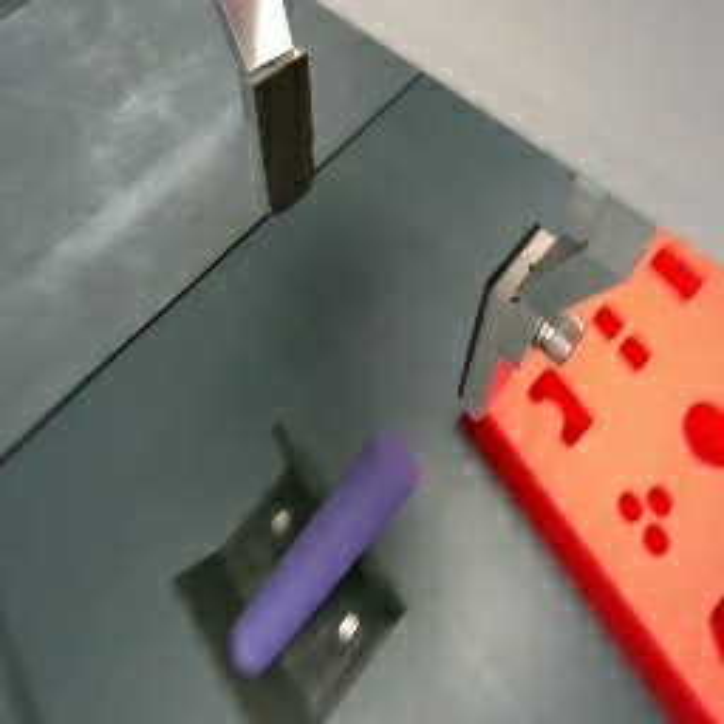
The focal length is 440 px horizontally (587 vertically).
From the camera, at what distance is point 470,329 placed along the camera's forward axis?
15.49 inches

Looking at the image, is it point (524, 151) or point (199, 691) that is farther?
point (524, 151)

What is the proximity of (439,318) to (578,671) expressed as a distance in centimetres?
22.7

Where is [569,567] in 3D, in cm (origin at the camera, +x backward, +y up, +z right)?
(-31.4, -11.0, 15.5)

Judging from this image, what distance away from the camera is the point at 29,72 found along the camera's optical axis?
34.5 centimetres

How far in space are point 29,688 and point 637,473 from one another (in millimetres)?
442

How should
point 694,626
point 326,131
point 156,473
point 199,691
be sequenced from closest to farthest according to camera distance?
point 694,626 < point 199,691 < point 156,473 < point 326,131

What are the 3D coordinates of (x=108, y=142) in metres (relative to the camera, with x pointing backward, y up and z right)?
(-0.372, 0.140, -0.208)

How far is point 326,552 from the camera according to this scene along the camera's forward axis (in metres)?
0.253

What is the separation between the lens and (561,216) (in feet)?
1.402

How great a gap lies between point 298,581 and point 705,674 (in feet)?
0.794

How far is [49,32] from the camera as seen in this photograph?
348mm

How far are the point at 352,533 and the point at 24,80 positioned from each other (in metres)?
0.364

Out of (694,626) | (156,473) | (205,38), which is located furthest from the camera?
(205,38)

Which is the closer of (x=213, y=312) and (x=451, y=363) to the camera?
(x=451, y=363)

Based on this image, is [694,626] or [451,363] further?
[451,363]

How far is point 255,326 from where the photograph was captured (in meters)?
0.402

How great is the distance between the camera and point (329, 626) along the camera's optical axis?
0.313m

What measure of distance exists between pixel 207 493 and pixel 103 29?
30.0cm

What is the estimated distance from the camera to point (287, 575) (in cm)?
26.9

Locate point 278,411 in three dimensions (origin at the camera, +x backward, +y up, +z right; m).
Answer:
(-0.375, -0.032, -0.064)

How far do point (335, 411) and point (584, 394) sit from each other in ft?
0.626

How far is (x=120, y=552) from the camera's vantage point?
34.2 centimetres
